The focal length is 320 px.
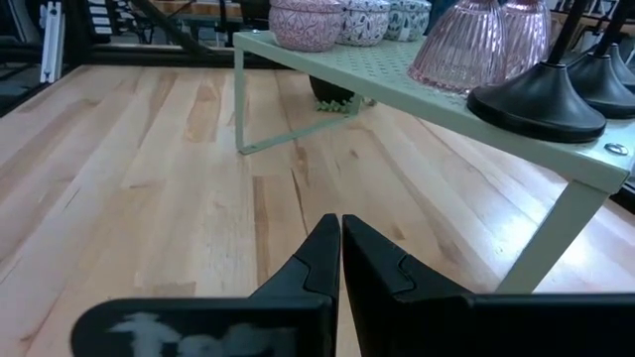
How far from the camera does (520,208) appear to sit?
0.344m

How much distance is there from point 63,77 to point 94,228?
0.439 m

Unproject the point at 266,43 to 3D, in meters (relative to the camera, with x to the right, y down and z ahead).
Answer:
(-0.045, -0.120, 0.291)

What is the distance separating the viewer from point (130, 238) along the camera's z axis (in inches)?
10.45

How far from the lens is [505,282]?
0.647 feet

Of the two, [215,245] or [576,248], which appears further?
[576,248]

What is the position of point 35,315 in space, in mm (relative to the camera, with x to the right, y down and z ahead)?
(-179, 89, 205)

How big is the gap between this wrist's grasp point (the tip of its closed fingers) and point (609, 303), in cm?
7.8

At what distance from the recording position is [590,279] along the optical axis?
0.268 m

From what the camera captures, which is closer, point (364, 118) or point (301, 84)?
point (364, 118)

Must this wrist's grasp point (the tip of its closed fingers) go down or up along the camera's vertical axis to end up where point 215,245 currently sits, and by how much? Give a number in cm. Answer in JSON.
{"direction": "down", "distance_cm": 3.9}

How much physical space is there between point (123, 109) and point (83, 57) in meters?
0.258

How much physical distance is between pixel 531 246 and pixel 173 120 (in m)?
0.438

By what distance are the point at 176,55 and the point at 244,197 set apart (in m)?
0.480

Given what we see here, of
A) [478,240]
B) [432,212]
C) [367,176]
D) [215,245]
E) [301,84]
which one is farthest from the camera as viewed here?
[301,84]

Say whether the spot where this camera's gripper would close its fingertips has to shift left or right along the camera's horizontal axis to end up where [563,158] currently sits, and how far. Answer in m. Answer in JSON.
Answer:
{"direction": "right", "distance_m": 0.108}

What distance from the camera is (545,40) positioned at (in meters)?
0.241

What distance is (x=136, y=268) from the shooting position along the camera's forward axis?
0.793ft

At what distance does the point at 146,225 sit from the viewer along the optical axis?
28.0cm

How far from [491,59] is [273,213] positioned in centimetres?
21.5

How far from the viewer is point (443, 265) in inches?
10.60

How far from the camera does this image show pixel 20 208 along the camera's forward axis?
283 millimetres

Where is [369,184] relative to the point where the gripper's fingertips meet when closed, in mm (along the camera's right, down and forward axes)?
(48, -9, 250)

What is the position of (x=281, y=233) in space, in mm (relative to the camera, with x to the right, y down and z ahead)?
(-31, 50, 285)

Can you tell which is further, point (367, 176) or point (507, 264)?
point (367, 176)

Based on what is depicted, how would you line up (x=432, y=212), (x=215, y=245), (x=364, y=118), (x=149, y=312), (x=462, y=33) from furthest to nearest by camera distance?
(x=364, y=118) → (x=432, y=212) → (x=215, y=245) → (x=462, y=33) → (x=149, y=312)

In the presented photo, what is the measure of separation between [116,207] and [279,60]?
0.199 metres
